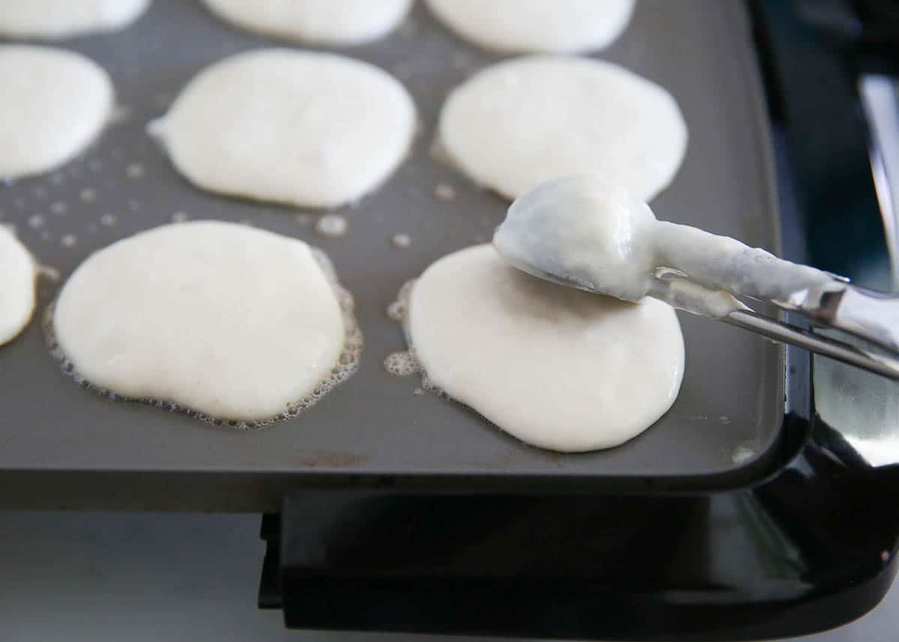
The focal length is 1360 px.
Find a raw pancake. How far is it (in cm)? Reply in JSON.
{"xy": [201, 318], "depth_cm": 44.1}
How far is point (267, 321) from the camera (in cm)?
44.3
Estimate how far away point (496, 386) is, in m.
0.426
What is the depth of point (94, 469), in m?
0.404
